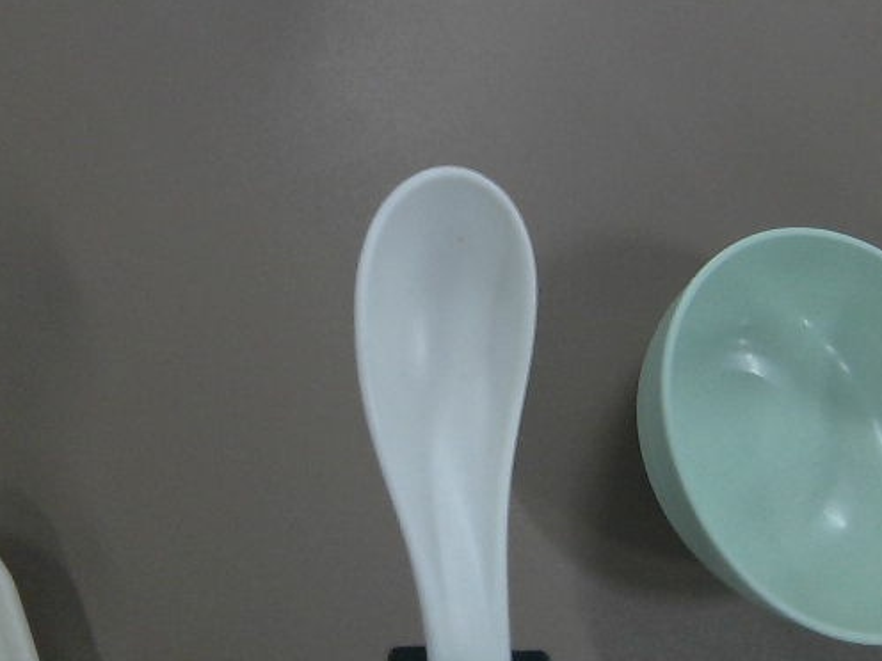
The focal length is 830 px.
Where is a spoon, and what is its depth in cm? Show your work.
Pixel: (449, 274)
Endpoints: (368, 421), (518, 421)
Apparent span = 518 - 368 = 150 px
Real span: about 3.1 cm
Distance from the camera = focal length * real span / apparent span = 830 * 3.1 / 150 = 17.2 cm
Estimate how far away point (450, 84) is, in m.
0.35
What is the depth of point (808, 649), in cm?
29.9
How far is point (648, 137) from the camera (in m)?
0.36
